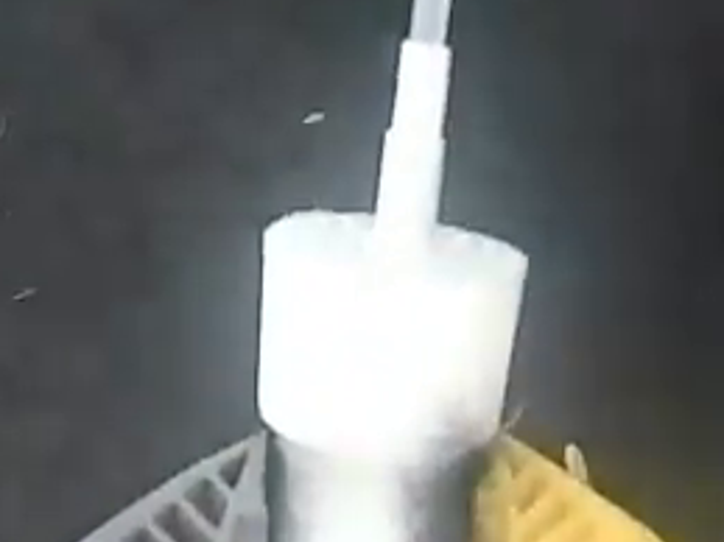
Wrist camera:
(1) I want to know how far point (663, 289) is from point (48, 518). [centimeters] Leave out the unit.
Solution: 12
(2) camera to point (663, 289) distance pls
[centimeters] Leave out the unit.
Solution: 20
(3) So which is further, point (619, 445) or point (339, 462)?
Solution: point (619, 445)
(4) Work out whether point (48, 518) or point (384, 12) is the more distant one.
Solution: point (48, 518)
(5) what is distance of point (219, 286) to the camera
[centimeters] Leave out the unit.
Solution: 21
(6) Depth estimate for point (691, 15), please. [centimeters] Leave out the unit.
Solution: 19
